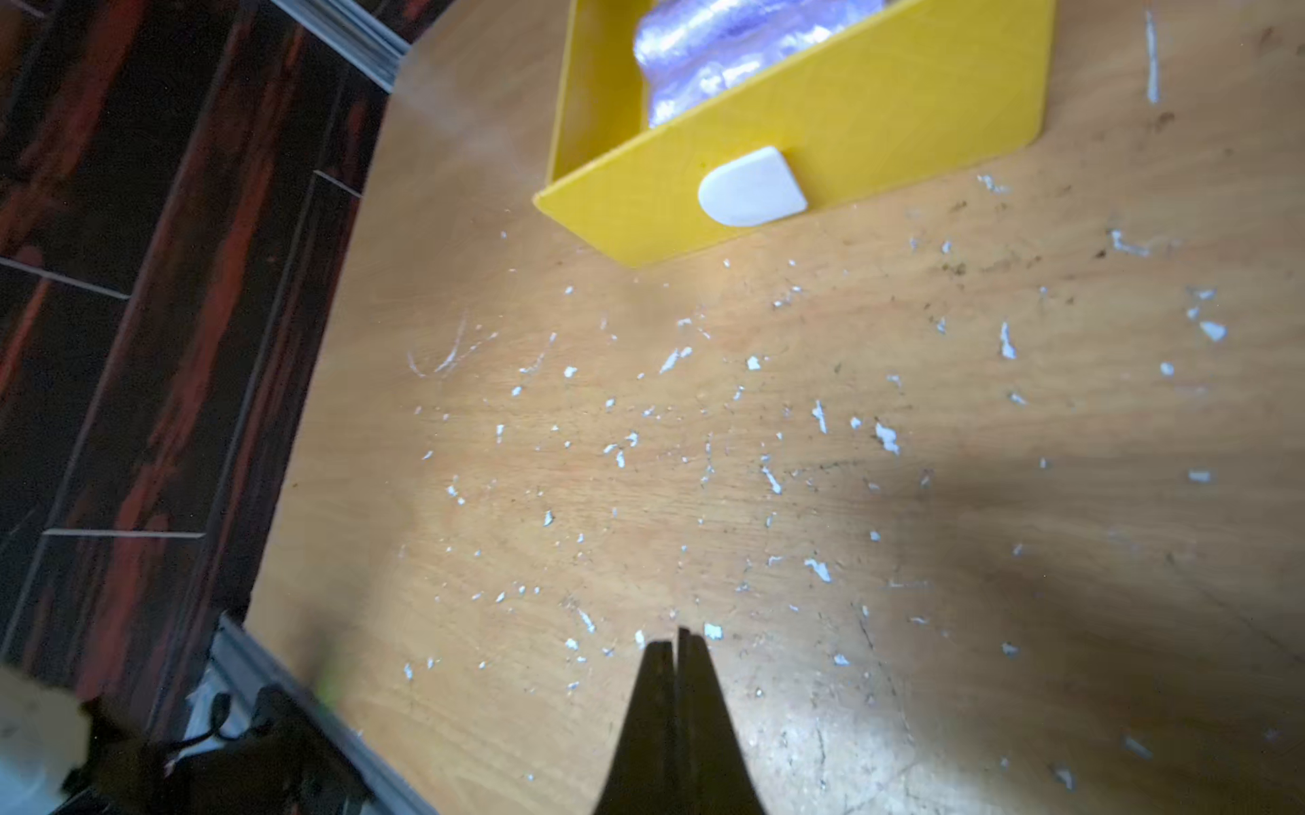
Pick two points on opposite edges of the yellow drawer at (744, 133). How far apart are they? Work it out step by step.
Actual size: about 19.5 cm
Edge pixels: (553, 133), (1038, 133)
Apparent size = 1038 - 553 = 485 px
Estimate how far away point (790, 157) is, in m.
0.171
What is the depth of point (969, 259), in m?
0.160
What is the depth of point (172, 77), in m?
0.495
